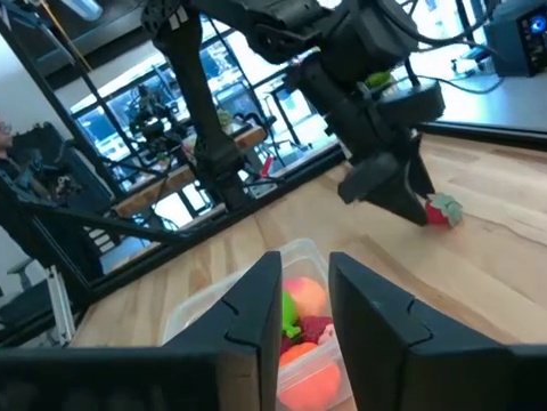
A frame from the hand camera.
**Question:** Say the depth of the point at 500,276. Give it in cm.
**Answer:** 30.9 cm.

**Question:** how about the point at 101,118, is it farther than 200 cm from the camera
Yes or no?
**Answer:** Yes.

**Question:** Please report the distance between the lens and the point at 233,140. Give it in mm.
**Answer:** I'd say 699 mm.

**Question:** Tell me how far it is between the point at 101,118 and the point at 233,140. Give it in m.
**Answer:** Around 2.906 m, point to point.

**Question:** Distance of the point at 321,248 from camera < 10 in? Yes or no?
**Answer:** No.

